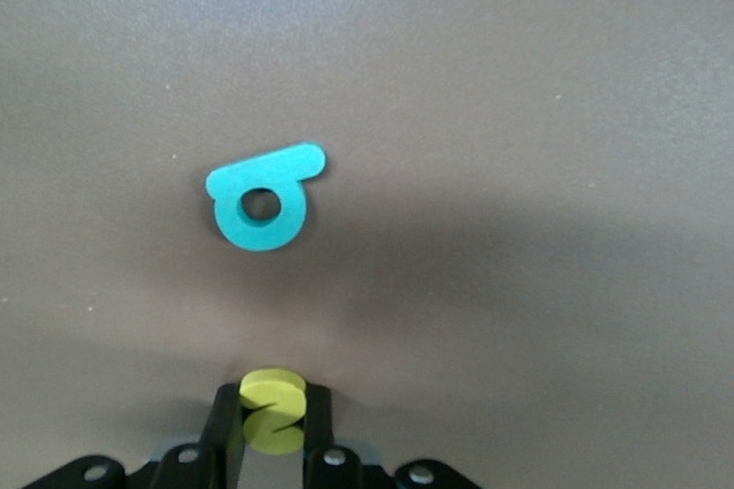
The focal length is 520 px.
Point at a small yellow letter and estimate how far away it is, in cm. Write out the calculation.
Position in the image: (272, 412)
Opposite edges: (273, 368), (273, 455)
Span in pixels = 455 - 368 = 87 px
True span ~ 2.7 cm
Depth = focal length * true span / span in pixels = 520 * 2.7 / 87 = 16.1 cm
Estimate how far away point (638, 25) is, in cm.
13.1
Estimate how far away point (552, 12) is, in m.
0.130
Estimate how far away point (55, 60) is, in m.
0.135
